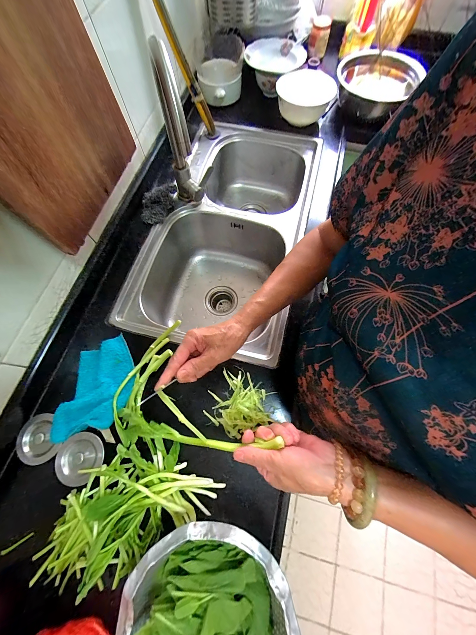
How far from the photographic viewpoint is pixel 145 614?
1.116 ft

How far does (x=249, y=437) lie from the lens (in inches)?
12.81

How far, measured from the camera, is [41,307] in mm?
475

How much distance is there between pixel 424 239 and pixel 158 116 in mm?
859

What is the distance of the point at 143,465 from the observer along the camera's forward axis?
41.4 centimetres

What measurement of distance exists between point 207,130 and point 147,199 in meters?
0.395

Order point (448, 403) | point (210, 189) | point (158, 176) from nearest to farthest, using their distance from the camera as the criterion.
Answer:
point (448, 403), point (158, 176), point (210, 189)

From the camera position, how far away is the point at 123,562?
37.9 cm

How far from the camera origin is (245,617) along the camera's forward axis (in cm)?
32.2

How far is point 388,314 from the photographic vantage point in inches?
7.58

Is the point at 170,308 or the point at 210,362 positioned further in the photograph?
the point at 170,308

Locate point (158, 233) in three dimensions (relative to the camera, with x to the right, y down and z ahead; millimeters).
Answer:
(-229, -240, 671)

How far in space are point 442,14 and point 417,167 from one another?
1.414 m

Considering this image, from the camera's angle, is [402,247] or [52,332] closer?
[402,247]

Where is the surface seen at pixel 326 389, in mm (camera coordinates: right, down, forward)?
(110, 89, 288)

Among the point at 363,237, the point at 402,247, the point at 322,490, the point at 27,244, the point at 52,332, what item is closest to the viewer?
the point at 402,247

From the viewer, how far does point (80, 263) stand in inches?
21.77

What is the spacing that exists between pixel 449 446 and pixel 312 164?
83.4 centimetres

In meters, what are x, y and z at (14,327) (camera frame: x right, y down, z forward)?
(-0.414, 0.019, 0.432)

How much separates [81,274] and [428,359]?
0.643 meters

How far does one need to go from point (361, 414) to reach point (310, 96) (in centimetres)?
123.6

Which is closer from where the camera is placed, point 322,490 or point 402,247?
point 402,247

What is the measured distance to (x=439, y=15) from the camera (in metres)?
0.892
